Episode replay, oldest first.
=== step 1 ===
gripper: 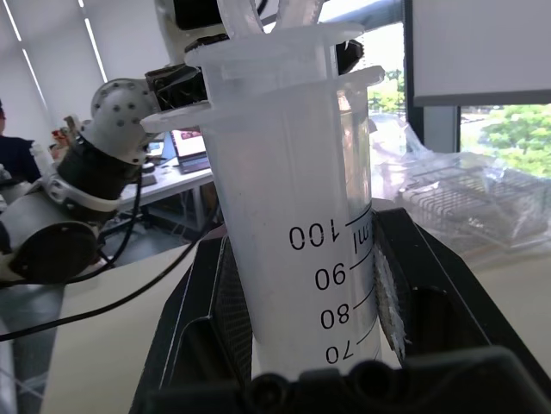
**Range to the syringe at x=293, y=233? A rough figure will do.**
71 mm

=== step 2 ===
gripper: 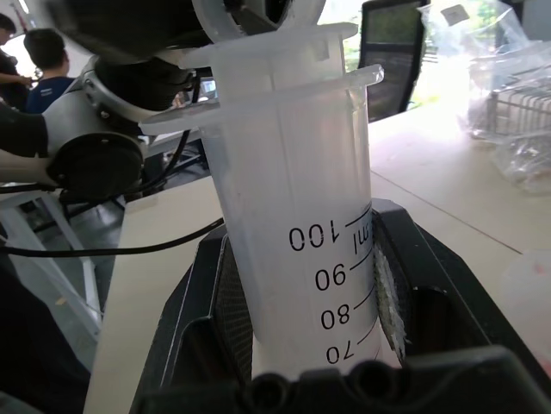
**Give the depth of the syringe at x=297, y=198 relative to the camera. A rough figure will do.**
67 mm

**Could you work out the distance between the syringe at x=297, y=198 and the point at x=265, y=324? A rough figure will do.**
33 mm

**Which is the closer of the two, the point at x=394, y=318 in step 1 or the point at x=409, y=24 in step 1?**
the point at x=394, y=318 in step 1

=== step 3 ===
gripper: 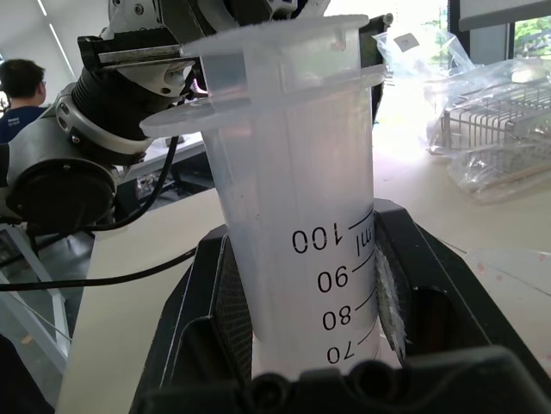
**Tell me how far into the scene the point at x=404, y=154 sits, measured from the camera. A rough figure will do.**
571 mm

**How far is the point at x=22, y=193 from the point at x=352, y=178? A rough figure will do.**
224 mm

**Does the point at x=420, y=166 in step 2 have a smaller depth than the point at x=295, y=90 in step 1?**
no

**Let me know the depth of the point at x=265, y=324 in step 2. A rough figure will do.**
81 mm

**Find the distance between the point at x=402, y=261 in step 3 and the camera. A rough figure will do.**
65 mm

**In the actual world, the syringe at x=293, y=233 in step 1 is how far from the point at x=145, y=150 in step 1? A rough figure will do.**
252 mm

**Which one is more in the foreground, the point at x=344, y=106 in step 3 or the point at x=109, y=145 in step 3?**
the point at x=344, y=106 in step 3

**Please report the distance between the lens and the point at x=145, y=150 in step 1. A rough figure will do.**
291 mm

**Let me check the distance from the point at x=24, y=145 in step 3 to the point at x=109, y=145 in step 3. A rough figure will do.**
54 mm

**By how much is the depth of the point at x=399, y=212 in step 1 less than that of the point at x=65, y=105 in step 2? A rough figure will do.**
152 mm

